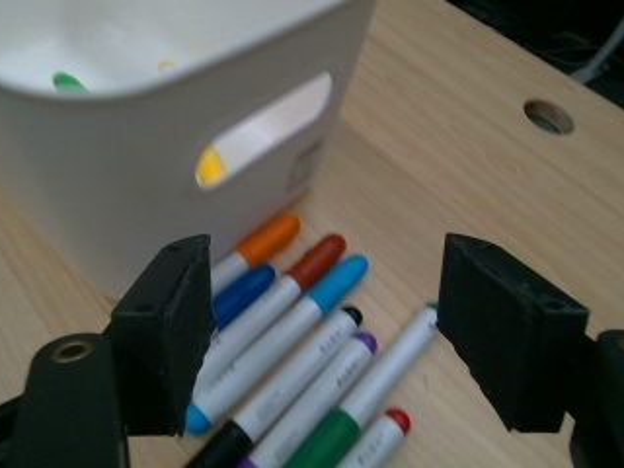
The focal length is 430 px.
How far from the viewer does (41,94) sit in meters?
0.098

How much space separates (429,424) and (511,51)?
40.7 centimetres

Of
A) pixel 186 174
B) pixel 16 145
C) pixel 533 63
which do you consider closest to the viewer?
pixel 16 145

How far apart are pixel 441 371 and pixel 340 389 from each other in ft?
0.218

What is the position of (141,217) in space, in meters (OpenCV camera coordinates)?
(-0.064, -0.006, 0.155)

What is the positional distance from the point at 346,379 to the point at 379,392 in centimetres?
1.8

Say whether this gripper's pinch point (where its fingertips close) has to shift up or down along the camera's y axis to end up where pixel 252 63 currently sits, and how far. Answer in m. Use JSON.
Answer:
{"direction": "up", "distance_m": 0.062}

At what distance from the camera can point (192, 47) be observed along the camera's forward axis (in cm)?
32.4

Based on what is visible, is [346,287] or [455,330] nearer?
[455,330]

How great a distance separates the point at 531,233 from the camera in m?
0.316

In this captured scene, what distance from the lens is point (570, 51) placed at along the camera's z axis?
6.101 feet

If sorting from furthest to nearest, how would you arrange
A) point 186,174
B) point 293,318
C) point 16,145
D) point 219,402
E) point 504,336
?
point 293,318 → point 219,402 → point 186,174 → point 16,145 → point 504,336

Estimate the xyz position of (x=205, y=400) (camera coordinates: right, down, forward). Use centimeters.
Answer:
(-5.0, 7.8, 19.4)

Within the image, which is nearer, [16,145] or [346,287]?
[16,145]

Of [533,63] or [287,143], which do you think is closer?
[287,143]

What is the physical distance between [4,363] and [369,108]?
0.308 meters

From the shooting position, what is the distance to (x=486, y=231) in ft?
1.011

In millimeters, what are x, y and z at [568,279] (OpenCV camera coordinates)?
(175, 31, 298)

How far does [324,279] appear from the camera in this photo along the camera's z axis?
243mm

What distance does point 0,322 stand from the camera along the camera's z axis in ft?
0.679

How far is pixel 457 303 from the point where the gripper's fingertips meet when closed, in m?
0.035

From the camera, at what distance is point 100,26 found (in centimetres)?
33.4

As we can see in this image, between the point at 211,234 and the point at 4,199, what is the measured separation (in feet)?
0.473

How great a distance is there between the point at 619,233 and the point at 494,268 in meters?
0.320

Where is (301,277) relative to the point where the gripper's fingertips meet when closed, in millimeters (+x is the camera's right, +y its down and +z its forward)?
(-9, 18, 127)

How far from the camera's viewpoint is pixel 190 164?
14.9cm

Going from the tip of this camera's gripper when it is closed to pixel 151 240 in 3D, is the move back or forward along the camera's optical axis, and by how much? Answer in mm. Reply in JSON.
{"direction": "forward", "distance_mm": 59}
